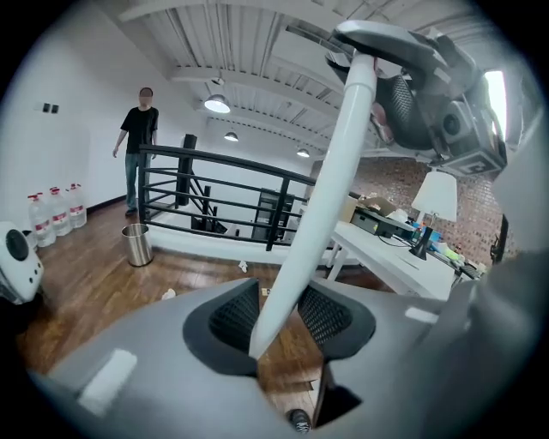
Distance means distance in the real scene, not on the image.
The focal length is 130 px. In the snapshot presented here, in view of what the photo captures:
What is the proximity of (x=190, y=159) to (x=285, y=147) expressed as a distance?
5250 millimetres

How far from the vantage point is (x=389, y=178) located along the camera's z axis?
2672 mm

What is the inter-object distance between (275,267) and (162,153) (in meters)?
1.591

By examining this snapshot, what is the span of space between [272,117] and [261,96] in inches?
47.54

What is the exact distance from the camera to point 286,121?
4044mm

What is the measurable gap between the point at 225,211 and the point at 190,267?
5272mm

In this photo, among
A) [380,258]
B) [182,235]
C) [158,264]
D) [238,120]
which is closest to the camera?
[380,258]

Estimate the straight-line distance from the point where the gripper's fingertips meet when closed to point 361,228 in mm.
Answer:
673

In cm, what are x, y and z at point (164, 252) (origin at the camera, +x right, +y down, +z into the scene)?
(-110.7, 36.6, 104.4)

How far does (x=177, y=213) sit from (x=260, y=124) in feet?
18.299

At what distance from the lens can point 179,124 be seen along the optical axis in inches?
110.85

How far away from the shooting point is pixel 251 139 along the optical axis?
5562 millimetres

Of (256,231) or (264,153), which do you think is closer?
(264,153)

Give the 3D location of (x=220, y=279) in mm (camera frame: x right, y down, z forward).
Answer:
(-459, 546, 994)

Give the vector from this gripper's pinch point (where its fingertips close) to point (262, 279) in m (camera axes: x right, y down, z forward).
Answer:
(-0.125, 0.541, 1.018)

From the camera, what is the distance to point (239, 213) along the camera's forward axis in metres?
6.251

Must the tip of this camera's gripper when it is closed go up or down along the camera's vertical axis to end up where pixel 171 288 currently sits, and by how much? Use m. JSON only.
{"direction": "down", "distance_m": 0.487}

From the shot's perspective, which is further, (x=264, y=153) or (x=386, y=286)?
(x=264, y=153)

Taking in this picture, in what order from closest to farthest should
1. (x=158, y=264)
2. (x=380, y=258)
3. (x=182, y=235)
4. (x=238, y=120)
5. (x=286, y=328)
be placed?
(x=380, y=258)
(x=286, y=328)
(x=158, y=264)
(x=182, y=235)
(x=238, y=120)

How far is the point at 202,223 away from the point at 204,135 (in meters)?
4.311

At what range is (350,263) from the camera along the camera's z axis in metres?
1.723

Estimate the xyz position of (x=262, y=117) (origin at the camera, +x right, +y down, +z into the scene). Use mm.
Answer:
(-440, -3424, 3865)

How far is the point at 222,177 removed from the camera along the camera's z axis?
18.977 feet

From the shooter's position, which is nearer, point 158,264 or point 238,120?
point 158,264

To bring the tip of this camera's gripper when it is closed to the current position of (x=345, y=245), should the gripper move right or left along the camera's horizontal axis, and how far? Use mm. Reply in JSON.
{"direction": "right", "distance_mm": 280}

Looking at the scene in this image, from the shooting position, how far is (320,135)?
14.446ft

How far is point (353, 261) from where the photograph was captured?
5.705 ft
